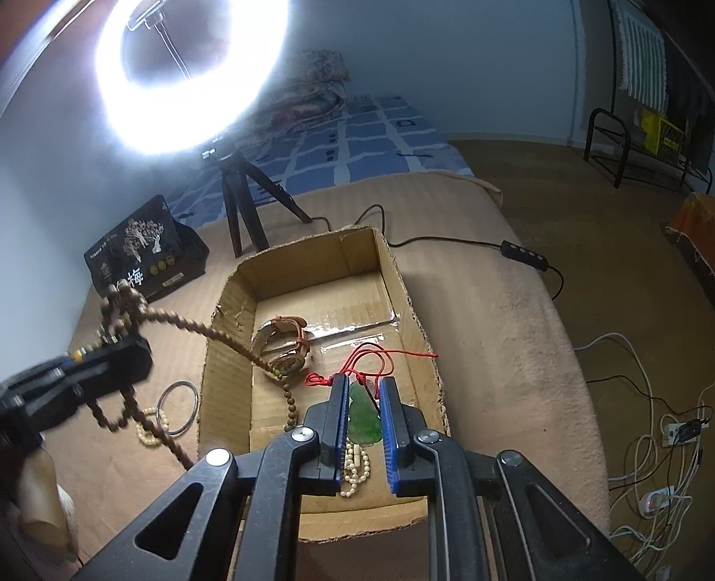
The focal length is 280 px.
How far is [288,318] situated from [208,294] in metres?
0.188

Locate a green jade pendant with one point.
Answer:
(364, 418)

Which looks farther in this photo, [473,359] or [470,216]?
[470,216]

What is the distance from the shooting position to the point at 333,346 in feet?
0.867

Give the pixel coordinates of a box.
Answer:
(416, 313)

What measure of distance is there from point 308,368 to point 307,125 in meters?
0.976

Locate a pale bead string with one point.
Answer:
[355,469]

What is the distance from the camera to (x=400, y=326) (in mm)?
252

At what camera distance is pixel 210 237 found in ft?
1.549

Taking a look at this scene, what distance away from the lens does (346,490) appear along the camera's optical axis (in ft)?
0.582

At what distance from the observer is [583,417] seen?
0.175 m

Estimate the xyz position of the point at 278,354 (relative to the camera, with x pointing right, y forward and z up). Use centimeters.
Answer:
(-8.2, 26.9, -4.5)

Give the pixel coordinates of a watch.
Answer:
(282, 344)

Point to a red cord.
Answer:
[371, 358]

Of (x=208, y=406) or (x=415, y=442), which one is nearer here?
(x=415, y=442)

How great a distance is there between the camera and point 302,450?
0.074 meters

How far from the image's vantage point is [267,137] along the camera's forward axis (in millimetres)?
872

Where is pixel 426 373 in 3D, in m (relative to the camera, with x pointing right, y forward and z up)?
(0.046, 0.184, -0.044)

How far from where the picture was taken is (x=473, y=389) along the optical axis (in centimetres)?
21.6

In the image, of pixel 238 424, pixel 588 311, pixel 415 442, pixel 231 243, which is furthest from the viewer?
pixel 588 311

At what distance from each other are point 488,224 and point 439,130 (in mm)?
1366

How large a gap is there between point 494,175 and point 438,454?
4.254ft
